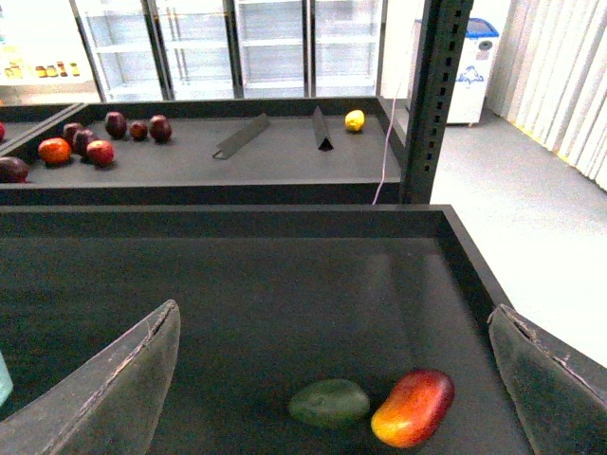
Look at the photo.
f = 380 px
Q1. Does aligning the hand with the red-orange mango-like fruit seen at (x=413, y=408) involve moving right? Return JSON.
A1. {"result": true}

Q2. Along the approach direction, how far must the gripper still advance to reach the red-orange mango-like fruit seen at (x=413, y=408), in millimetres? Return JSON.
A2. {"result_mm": 203}

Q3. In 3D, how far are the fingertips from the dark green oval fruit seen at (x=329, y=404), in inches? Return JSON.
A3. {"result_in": 15.7}

